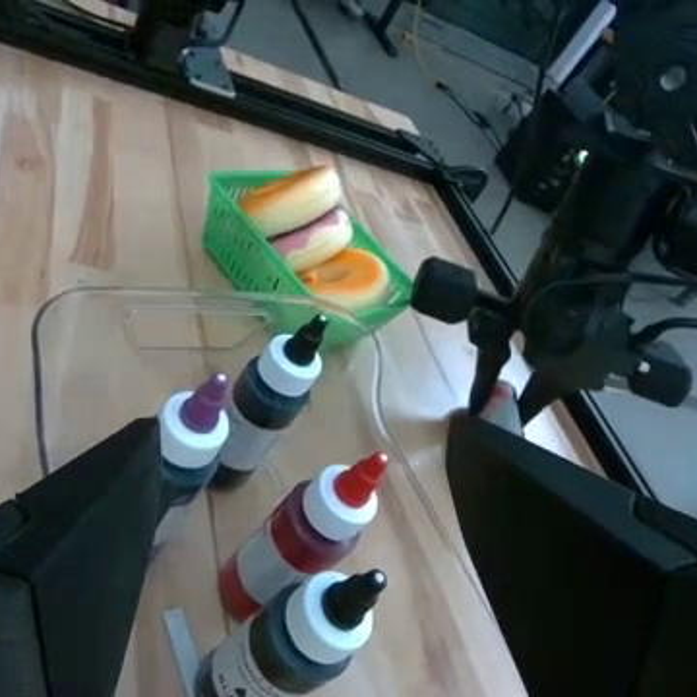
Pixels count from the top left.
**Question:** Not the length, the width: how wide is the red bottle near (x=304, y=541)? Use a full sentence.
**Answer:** The real-world width of the red bottle near (x=304, y=541) is close to 3.3cm.

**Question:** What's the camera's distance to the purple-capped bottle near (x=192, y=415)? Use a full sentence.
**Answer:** The distance between the lens and the purple-capped bottle near (x=192, y=415) is 23.7cm.

